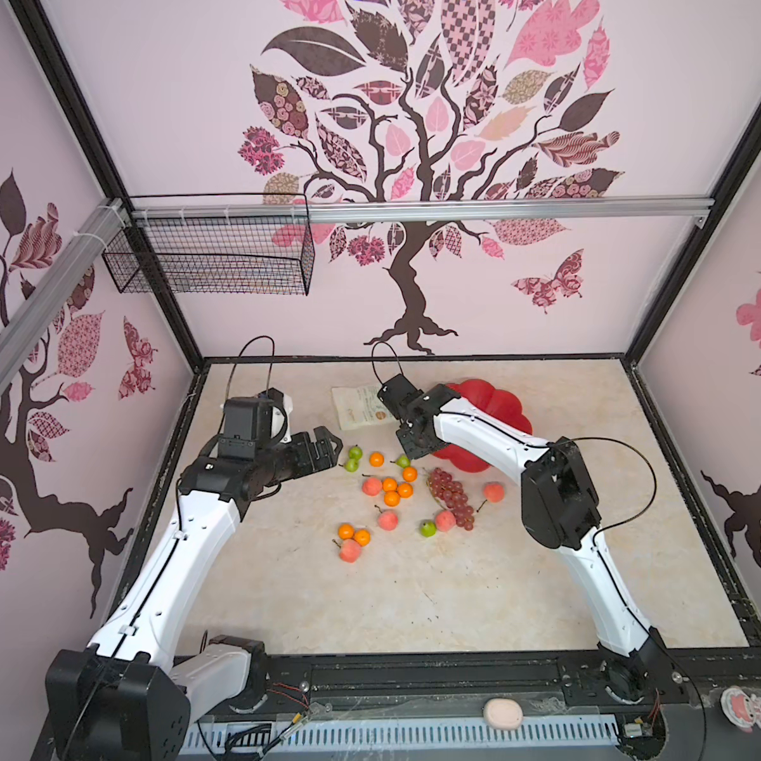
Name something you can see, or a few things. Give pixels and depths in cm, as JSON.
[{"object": "pink fake peach", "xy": [387, 520], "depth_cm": 90.6}, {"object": "pink fake peach", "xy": [350, 551], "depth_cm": 86.7}, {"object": "black wire basket", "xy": [145, 262], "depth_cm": 97.5}]
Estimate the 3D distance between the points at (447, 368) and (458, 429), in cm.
55.0
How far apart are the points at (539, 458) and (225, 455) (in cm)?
41.2
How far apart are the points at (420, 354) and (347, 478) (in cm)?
42.8
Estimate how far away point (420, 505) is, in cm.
96.7
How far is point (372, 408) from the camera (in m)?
1.121
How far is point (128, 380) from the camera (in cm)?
97.0
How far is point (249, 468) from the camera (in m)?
0.559
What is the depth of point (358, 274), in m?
1.081
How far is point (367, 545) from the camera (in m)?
0.911
